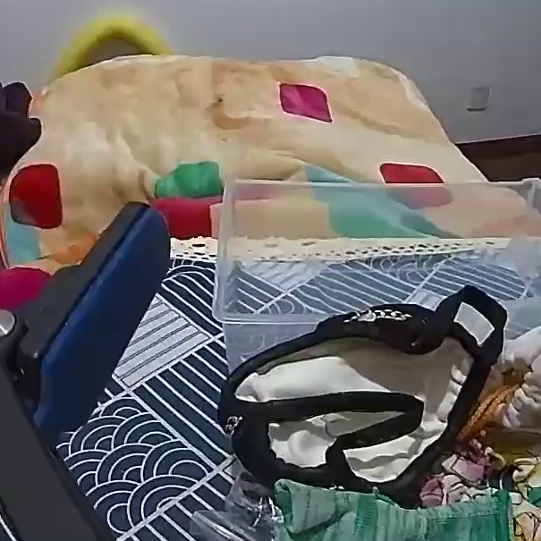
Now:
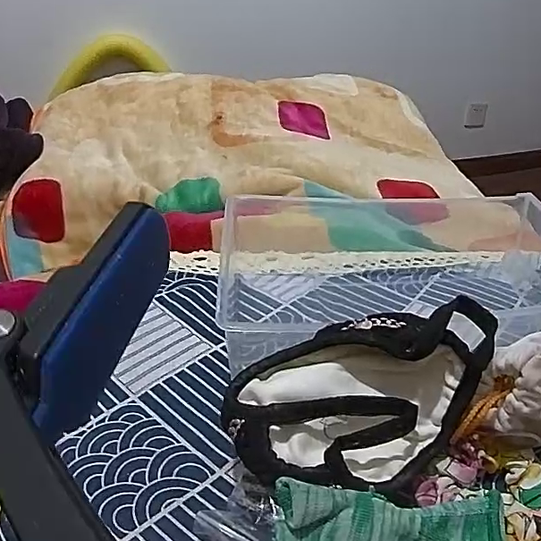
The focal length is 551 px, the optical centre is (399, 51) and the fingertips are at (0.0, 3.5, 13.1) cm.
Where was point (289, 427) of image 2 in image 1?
[289, 425]
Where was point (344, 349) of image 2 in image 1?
[347, 342]
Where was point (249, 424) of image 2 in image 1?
[248, 421]
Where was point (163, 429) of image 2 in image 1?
[158, 424]
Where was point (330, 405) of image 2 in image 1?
[332, 401]
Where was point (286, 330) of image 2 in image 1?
[286, 321]
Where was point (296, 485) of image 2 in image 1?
[296, 488]
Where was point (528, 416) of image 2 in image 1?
[538, 412]
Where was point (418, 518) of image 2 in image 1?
[424, 520]
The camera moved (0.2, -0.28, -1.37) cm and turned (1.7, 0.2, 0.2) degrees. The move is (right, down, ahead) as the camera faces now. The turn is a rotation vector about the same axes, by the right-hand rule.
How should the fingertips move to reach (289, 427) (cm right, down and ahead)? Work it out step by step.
In image 1: (289, 425)
Lens distortion: too large to triangulate
Depth ≈ 20.7 cm
Right of the camera ≈ -5.1 cm
Down from the camera ≈ 17.3 cm
From the fingertips = (right, down, depth) − fingertips = (-5.1, 17.3, 20.7) − (0.0, 3.5, 13.1) = (-5.1, 13.8, 7.6) cm
Would closing now pinch that exact spot? no
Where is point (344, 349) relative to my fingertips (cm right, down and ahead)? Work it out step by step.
In image 1: (347, 342)
Lens distortion: too large to triangulate
Depth ≈ 24.3 cm
Right of the camera ≈ -2.7 cm
Down from the camera ≈ 14.7 cm
From the fingertips = (right, down, depth) − fingertips = (-2.7, 14.7, 24.3) − (0.0, 3.5, 13.1) = (-2.7, 11.2, 11.2) cm
Would closing now pinch that exact spot? no
